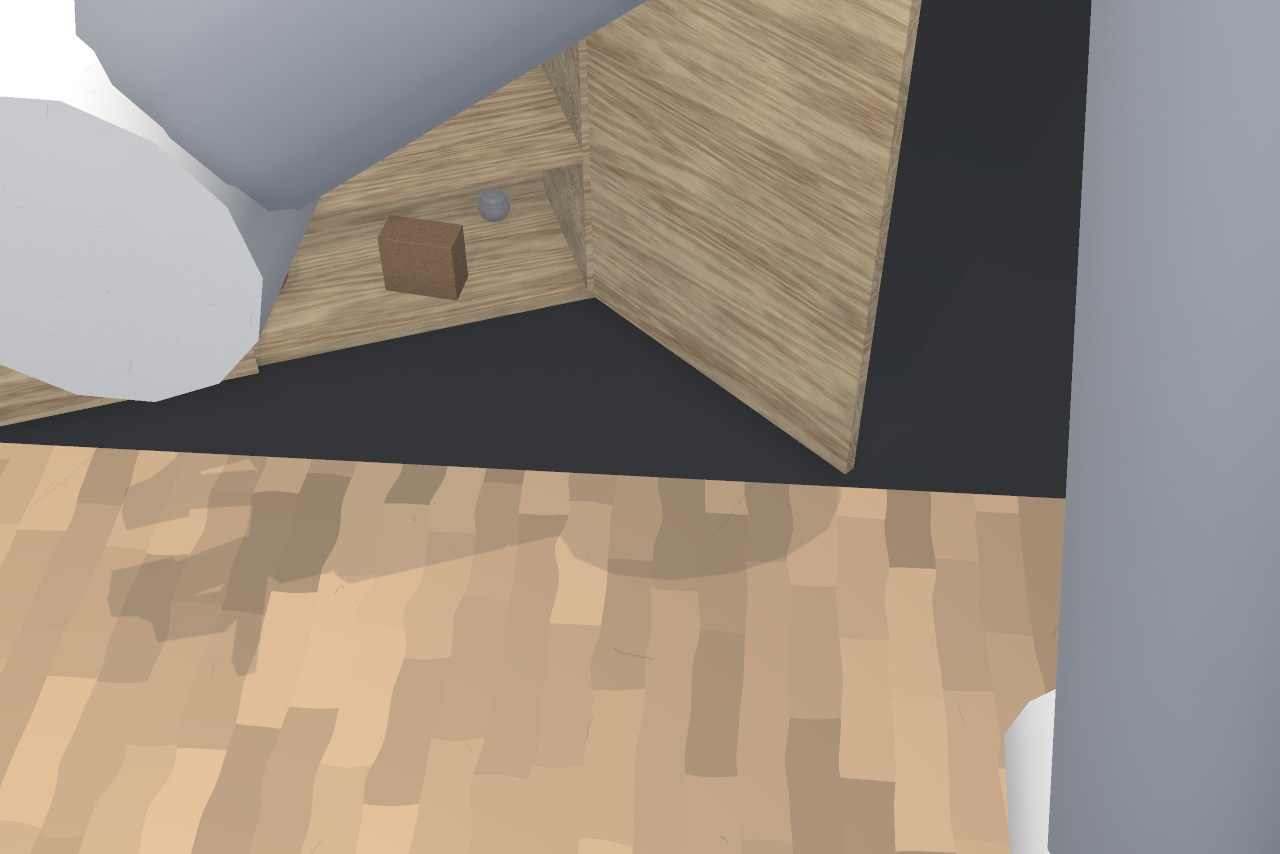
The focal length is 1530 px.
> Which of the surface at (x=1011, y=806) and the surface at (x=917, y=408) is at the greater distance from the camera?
the surface at (x=917, y=408)
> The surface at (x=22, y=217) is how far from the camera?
33.6 cm
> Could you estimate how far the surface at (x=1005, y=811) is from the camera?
63.8 cm
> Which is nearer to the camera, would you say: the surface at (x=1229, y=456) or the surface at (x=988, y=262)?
the surface at (x=1229, y=456)
